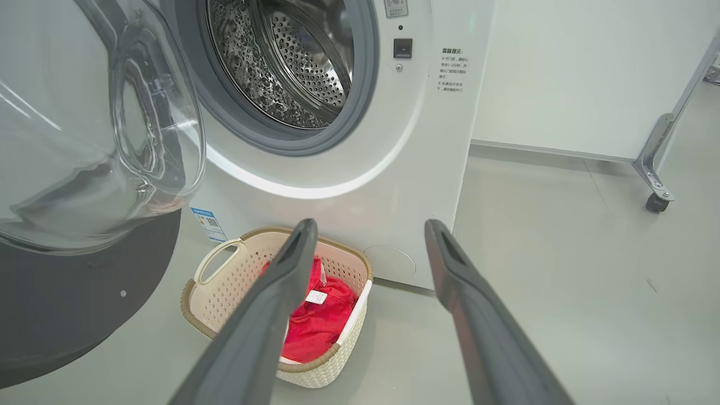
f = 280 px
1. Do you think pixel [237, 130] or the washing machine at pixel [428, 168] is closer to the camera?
The washing machine at pixel [428, 168].
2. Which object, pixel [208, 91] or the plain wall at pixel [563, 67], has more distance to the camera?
The plain wall at pixel [563, 67].
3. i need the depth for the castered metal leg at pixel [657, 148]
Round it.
80 centimeters.
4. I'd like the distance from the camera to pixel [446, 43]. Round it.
30 centimeters.
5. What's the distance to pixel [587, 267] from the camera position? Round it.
63 centimeters.
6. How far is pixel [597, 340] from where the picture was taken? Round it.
50 centimeters.
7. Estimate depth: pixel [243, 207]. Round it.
57 centimeters.
